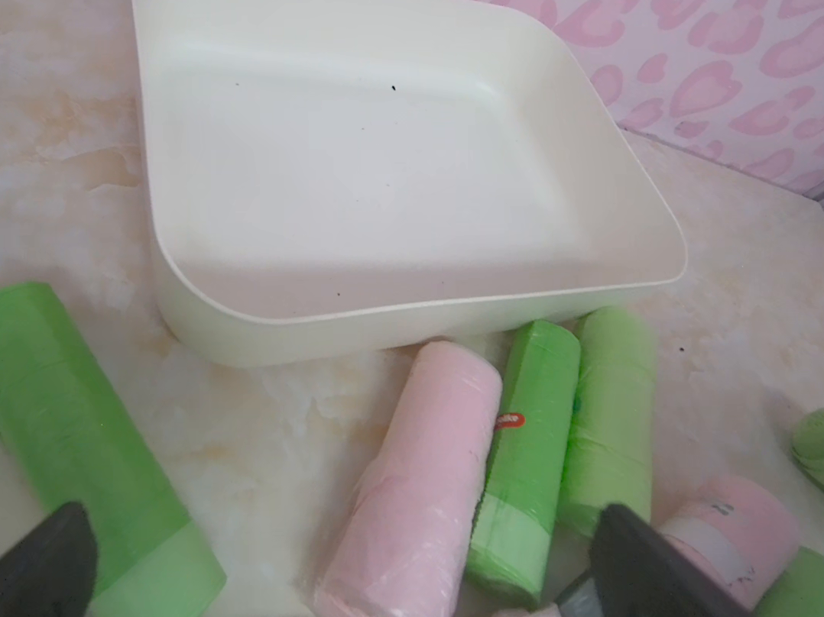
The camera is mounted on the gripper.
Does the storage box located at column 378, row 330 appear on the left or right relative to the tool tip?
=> right
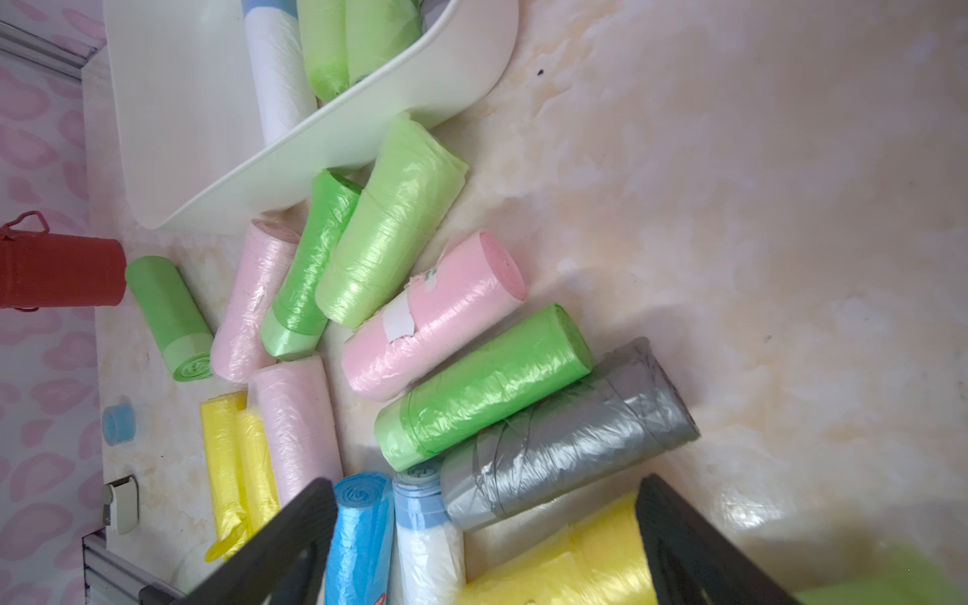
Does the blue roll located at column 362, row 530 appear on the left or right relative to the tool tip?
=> left
